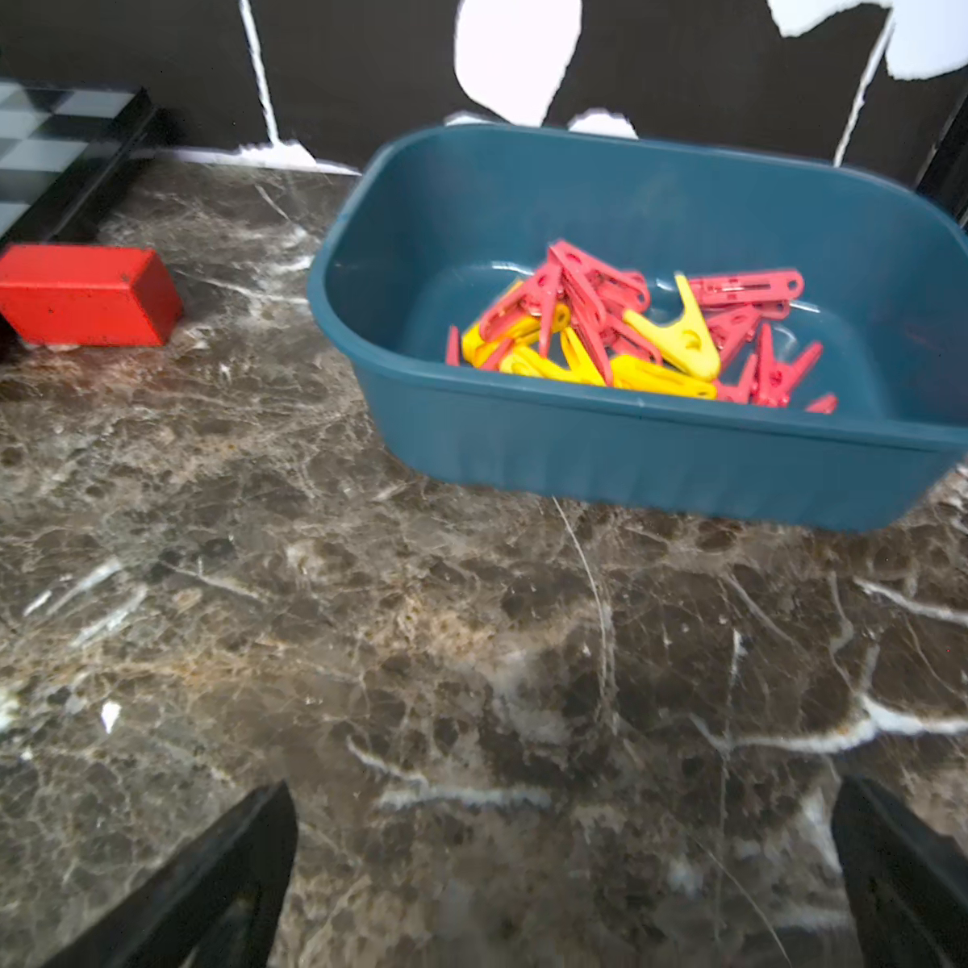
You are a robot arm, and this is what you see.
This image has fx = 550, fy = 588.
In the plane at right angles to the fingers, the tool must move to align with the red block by 20 centimetres to the left and 6 centimetres up.
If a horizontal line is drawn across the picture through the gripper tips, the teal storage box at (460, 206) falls above it.
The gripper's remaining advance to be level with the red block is 17 centimetres.
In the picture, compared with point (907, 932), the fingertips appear higher.
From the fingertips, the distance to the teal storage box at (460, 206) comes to 26 centimetres.
